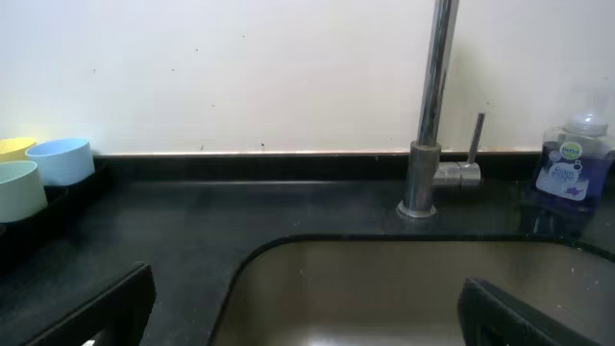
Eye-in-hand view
Q1. please estimate depth for the spot at (410, 88)
Report lengths in centimetres. Round it.
A1. 44

Q2. Is the distance from the camera to the low dark upstand @ (287, 168) greater than the distance to the tall metal tap @ (433, 114)?
A2. yes

Q3. Estimate the camera's range to the blue soap bottle @ (574, 164). Report lengths in centimetres. Round it.
A3. 41

Q4. Quick check: how far is the thin side lever @ (477, 135) from the blue soap bottle @ (574, 164), in centimetres? Round it.
A4. 15

Q5. Hey, which is nearer the camera, the thin side lever @ (477, 135) or the spot at (582, 103)?
A5. thin side lever @ (477, 135)

